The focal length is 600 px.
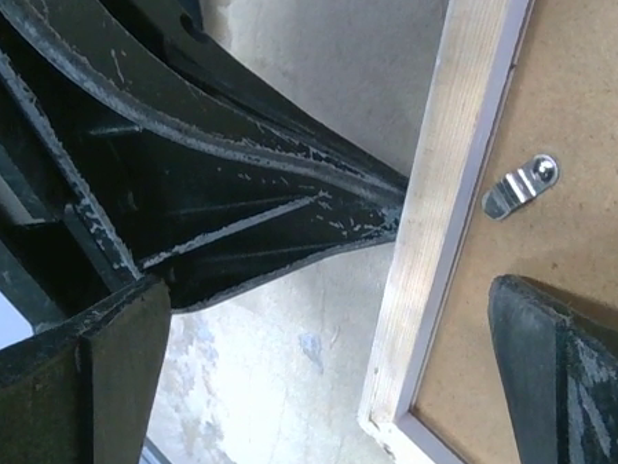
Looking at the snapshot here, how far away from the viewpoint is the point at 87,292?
0.154 meters

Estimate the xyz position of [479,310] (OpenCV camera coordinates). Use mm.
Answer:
(46, 21, 158)

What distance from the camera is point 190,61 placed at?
0.142 m

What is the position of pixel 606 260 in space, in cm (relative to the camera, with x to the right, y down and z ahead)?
(6.4, 0.6, 12.6)

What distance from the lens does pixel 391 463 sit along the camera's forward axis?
22.9cm

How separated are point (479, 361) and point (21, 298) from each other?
0.387 ft

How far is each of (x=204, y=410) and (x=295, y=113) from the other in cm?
27.1

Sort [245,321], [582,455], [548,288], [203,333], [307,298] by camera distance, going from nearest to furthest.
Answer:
[582,455]
[548,288]
[307,298]
[245,321]
[203,333]

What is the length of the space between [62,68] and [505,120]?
0.309 feet

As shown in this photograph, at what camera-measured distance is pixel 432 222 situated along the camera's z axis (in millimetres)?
153

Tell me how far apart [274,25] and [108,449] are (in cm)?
15.7

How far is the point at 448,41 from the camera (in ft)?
0.435

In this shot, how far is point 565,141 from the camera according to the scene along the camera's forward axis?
12.7cm

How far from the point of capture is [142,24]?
134 mm

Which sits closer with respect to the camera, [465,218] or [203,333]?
[465,218]

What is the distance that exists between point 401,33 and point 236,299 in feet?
0.559

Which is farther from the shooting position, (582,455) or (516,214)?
(516,214)

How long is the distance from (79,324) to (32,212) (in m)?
0.030

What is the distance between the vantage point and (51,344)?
0.100 meters

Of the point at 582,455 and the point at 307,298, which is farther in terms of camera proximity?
the point at 307,298

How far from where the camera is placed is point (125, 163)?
0.473ft

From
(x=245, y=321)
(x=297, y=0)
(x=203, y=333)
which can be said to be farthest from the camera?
(x=203, y=333)

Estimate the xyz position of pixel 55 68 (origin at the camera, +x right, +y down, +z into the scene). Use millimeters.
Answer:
(-49, -32, 118)
